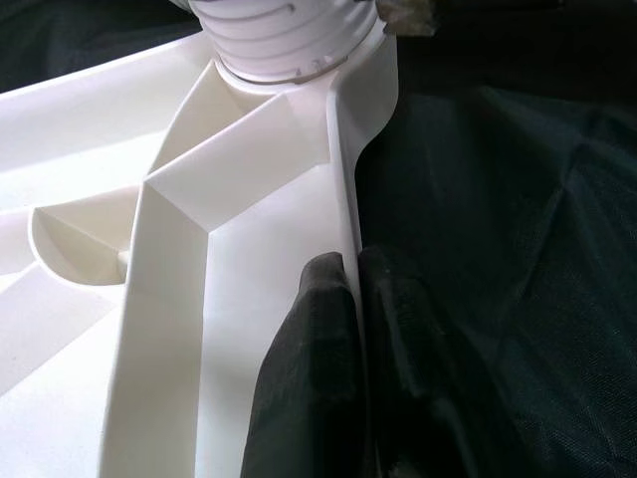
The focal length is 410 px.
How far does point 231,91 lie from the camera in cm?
13.4

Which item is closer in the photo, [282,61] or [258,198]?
[282,61]

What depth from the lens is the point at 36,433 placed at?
13.1 centimetres

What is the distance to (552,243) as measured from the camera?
11.8 centimetres

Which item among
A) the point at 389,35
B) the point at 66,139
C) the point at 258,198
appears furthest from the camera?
the point at 66,139

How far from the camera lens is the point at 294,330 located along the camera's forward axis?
0.064 meters

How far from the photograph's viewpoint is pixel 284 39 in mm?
106

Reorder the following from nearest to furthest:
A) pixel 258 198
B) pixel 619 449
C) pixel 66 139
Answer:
1. pixel 619 449
2. pixel 258 198
3. pixel 66 139

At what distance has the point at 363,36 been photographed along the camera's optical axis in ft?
0.359

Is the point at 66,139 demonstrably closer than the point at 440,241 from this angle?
No

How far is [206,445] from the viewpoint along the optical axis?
10.9cm

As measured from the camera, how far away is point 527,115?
135 millimetres

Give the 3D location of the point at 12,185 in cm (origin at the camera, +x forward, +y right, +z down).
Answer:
(19.2, -14.9, -2.5)

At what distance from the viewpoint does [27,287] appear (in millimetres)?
133

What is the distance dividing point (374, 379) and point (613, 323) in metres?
0.078

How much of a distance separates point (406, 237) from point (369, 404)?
7.2cm

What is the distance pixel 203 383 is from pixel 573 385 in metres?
0.100

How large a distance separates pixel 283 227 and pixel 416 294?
0.252ft

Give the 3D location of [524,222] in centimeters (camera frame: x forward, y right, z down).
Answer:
(12.0, 6.0, -0.5)

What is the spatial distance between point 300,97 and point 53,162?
14.3cm

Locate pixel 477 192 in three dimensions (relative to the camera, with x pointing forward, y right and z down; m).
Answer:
(0.127, 0.049, -0.015)

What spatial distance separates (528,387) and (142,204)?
11.9 cm
